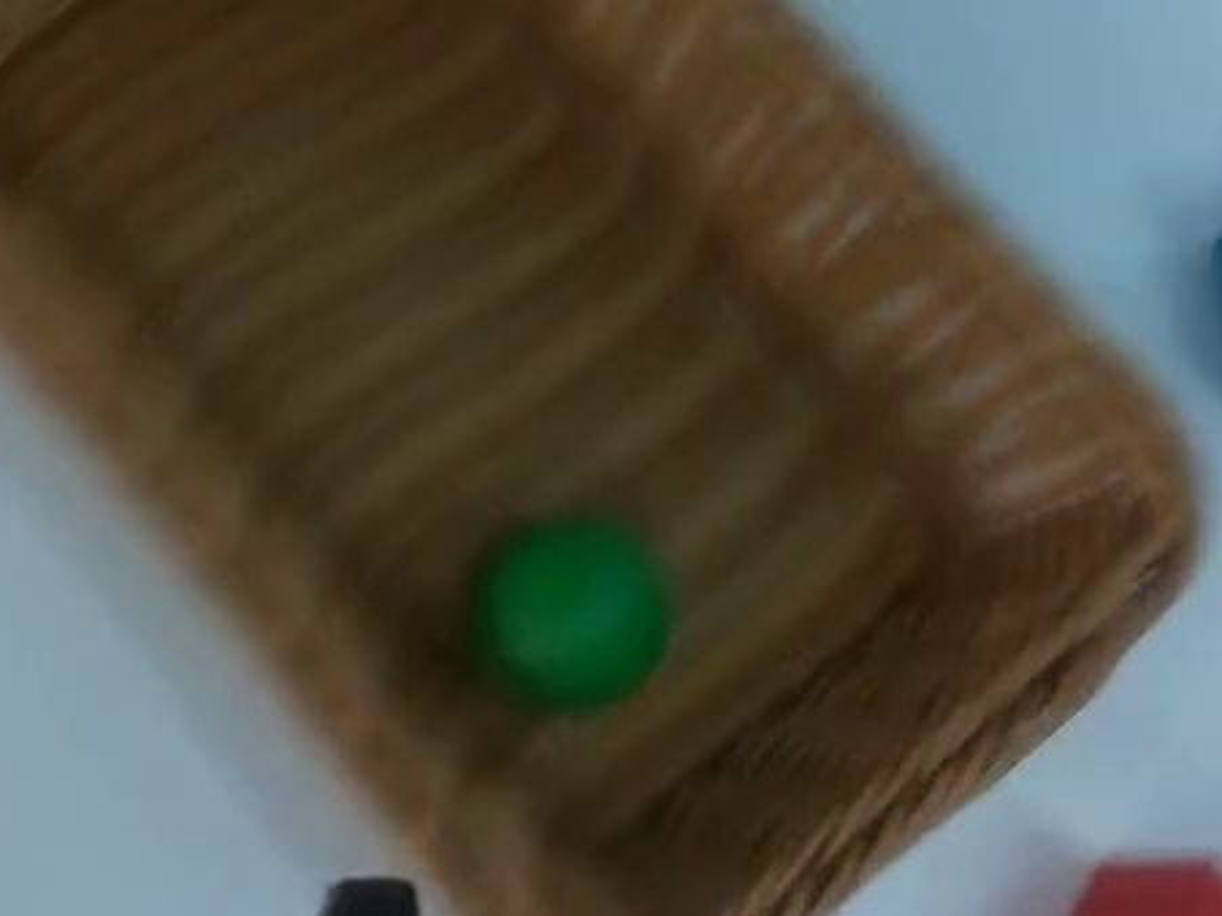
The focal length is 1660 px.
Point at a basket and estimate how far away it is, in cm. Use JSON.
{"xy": [424, 201], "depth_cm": 40.5}
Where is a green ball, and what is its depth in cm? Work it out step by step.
Position in the image: (573, 605)
Edge pixels: (475, 615), (673, 615)
Size in the image = 673 - 475 = 198 px
Physical size ≈ 4.3 cm
Distance from the camera = focal length * physical size / size in the image = 1660 * 4.3 / 198 = 36.1 cm
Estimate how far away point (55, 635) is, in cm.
38.3
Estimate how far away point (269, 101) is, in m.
0.408
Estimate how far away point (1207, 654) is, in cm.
40.5
